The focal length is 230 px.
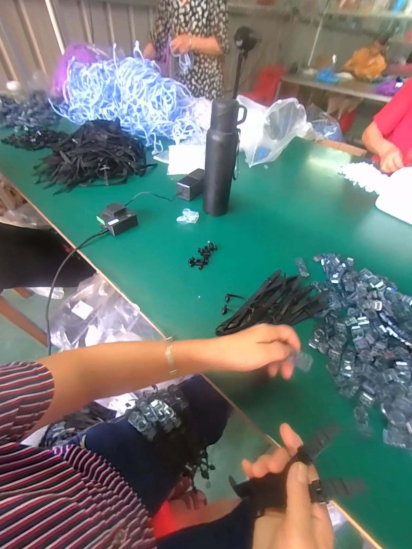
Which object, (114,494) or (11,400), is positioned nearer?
(11,400)

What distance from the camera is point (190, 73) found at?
56.55 inches

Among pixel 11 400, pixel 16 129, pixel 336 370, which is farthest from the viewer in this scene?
pixel 16 129

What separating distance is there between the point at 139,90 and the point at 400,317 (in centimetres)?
126.5

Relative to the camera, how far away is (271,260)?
2.688ft

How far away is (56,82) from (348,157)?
5.630 feet

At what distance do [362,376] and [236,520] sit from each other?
0.33 m

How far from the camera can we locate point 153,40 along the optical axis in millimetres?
1437

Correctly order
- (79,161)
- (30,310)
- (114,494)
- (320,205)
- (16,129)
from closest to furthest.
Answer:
(114,494)
(79,161)
(320,205)
(16,129)
(30,310)

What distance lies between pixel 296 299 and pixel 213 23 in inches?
67.00

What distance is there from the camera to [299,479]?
0.22m

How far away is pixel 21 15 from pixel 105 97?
1362 millimetres

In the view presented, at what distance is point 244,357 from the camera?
282 mm

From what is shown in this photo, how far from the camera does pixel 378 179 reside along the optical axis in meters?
0.86

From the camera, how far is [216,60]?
1409 mm

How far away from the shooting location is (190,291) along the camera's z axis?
2.684 feet

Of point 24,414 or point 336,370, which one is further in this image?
point 336,370

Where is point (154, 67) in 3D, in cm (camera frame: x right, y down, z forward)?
(-25.1, -100.4, 110.0)

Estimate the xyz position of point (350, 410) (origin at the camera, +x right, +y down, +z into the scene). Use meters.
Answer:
(0.218, 0.206, 0.343)

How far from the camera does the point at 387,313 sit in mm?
462

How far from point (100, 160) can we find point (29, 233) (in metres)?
0.53

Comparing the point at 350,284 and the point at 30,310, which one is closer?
the point at 350,284

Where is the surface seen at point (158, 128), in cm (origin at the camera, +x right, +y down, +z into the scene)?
(-20.9, -64.4, 100.2)
